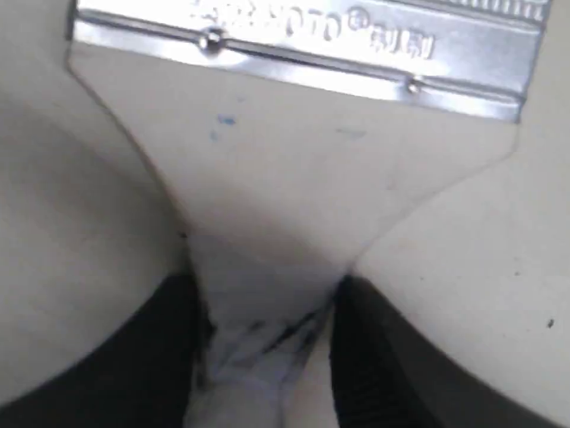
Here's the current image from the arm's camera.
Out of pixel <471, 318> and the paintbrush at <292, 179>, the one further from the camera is pixel <471, 318>.
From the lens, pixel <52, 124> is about 10 cm away.
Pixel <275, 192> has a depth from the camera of 11 cm.
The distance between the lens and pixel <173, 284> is 11 cm.
